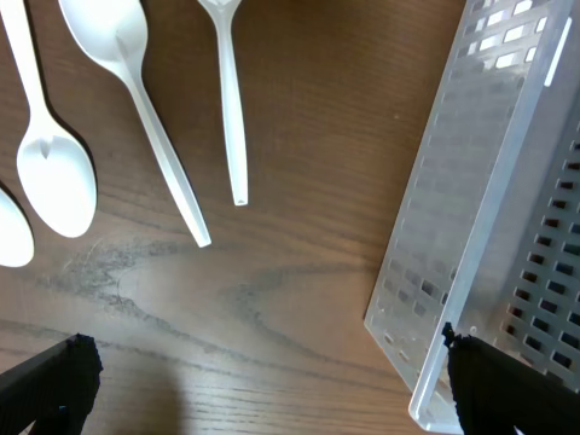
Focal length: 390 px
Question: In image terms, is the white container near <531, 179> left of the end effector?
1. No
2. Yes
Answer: 1. No

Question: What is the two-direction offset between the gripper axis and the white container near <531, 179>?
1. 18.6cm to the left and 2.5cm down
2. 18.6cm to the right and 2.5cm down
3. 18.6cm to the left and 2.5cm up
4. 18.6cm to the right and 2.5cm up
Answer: 2. 18.6cm to the right and 2.5cm down

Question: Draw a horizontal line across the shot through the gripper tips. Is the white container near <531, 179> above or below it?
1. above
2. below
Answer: 1. above

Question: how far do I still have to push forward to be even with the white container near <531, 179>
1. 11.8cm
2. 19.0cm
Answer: 2. 19.0cm

